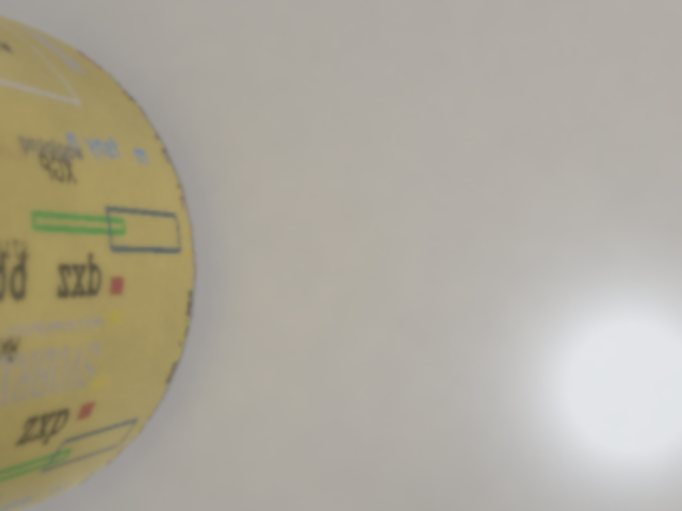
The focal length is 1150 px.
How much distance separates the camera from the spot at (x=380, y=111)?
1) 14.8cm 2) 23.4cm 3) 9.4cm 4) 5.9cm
1) 14.8cm
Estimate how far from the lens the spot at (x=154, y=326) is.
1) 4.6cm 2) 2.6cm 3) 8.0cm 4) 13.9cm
4) 13.9cm
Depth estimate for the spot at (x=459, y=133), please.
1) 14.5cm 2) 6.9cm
1) 14.5cm
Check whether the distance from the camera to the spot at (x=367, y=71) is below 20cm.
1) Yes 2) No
1) Yes
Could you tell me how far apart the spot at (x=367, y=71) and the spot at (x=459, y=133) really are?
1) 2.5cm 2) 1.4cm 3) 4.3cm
2) 1.4cm
